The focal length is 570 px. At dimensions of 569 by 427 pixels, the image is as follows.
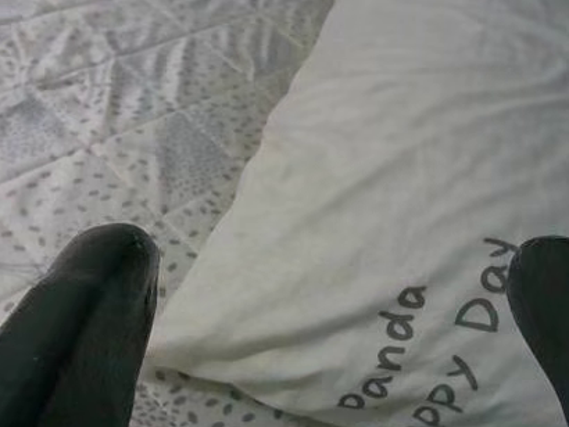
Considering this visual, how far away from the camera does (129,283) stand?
0.09 meters

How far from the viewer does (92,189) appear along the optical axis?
479 mm

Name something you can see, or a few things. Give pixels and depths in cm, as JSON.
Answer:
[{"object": "pillow", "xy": [439, 157], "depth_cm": 35.3}]

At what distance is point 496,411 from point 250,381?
0.14 m

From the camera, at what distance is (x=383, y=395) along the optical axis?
0.32 meters

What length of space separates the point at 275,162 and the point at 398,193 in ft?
0.30

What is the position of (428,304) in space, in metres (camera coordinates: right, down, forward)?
(0.082, 0.052, 0.315)

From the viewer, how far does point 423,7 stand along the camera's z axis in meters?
0.47

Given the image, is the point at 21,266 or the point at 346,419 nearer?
the point at 346,419

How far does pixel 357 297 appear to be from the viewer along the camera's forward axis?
0.32m

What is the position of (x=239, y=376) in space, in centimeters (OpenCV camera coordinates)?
(-2.7, 10.1, 34.6)

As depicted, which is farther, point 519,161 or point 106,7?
point 106,7

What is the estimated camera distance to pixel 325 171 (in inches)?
14.23

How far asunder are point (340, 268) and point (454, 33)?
22.6 centimetres

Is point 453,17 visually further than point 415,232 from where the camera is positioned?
Yes

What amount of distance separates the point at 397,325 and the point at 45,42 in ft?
1.56

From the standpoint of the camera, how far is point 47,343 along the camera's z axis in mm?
65

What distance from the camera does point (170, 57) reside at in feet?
2.00
